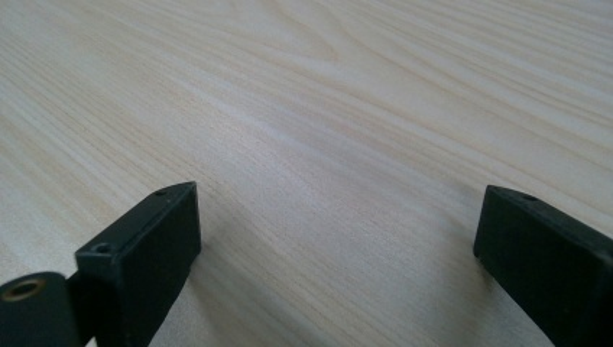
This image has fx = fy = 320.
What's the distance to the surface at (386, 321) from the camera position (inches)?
3.5 in
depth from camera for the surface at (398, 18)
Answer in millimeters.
154 mm
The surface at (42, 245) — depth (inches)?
3.9 in
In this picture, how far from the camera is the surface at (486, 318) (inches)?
3.5 in
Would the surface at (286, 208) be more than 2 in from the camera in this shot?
yes
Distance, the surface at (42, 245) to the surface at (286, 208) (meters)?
0.079 m
